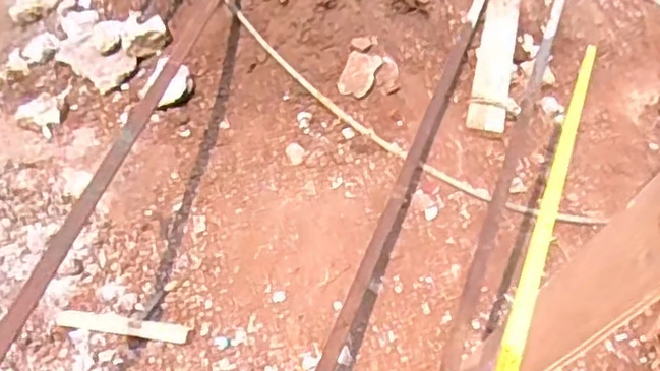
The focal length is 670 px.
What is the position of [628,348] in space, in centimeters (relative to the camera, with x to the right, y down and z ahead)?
(70.6, 38.4, 157.2)

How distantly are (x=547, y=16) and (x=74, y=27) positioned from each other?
5.566 feet

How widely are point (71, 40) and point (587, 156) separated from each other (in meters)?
1.765

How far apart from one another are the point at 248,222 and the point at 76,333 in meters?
0.533

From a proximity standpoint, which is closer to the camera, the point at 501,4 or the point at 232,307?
the point at 232,307

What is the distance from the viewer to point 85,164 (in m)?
2.008

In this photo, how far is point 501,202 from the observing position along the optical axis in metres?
1.832

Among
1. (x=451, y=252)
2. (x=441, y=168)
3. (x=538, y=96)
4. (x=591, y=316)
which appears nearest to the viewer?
(x=591, y=316)

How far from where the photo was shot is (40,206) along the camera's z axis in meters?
2.028

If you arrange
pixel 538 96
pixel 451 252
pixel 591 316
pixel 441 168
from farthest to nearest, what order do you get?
pixel 538 96 → pixel 441 168 → pixel 451 252 → pixel 591 316

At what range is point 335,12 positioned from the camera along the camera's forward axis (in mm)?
2106

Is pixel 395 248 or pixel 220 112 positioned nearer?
pixel 395 248

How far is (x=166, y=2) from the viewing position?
232.9cm

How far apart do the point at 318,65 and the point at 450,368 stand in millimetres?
1055

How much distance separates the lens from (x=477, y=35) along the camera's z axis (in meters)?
2.264

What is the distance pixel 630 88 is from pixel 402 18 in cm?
76.7

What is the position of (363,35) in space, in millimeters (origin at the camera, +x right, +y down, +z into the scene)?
(107, -481, 2128)

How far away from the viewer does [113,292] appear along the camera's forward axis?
72.01 inches

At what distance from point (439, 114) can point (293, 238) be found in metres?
0.602

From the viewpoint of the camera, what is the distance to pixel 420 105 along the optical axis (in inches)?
83.61

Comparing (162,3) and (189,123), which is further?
(162,3)

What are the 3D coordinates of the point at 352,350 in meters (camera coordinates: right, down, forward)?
(0.055, 0.404, 1.631)

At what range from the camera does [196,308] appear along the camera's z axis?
5.832ft
